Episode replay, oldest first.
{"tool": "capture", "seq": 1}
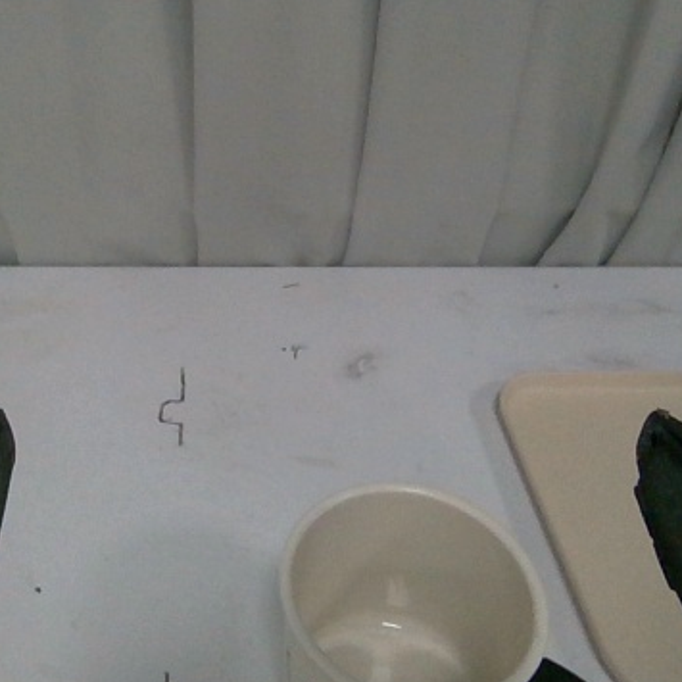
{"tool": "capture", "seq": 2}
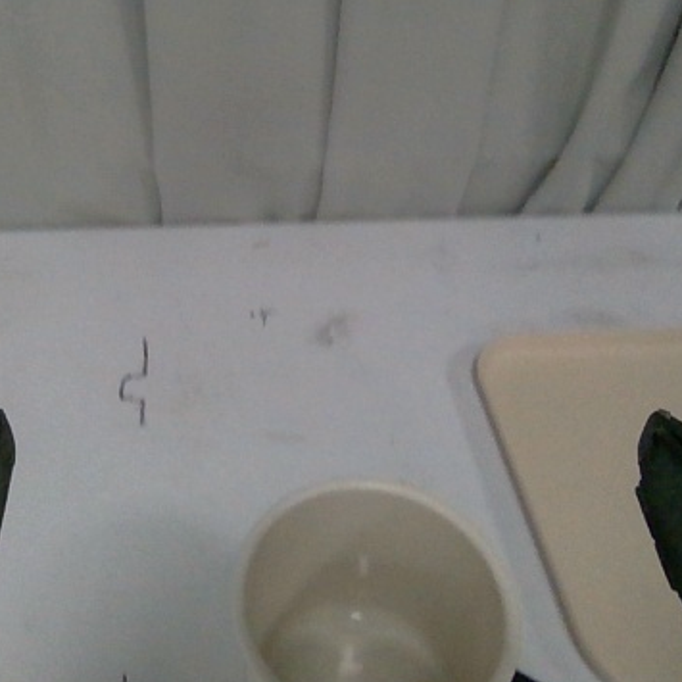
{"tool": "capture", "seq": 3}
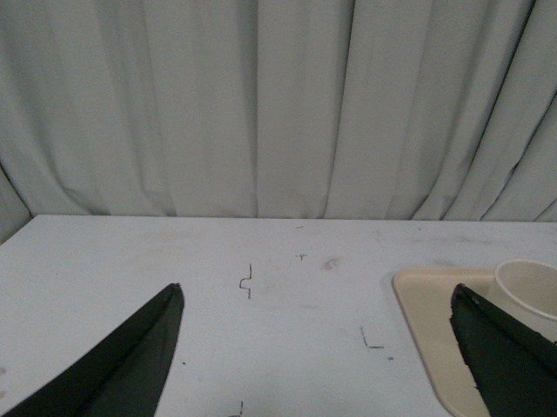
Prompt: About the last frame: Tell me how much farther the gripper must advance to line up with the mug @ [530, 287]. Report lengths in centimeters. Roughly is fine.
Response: 23 cm

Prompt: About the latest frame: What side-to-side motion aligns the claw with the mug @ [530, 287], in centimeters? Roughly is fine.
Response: Right: 29 cm

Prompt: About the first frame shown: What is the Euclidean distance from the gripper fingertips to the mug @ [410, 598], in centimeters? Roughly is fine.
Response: 29 cm

